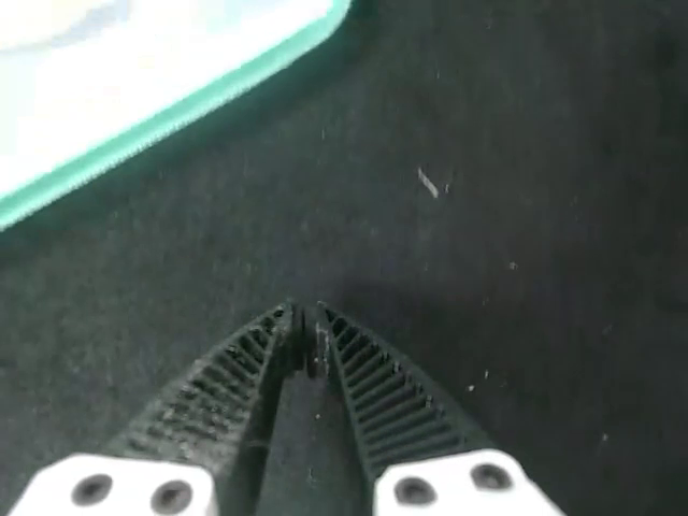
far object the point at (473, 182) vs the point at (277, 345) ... the point at (473, 182)
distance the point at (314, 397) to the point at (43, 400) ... 0.079 m
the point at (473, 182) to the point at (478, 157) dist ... 0.007 m
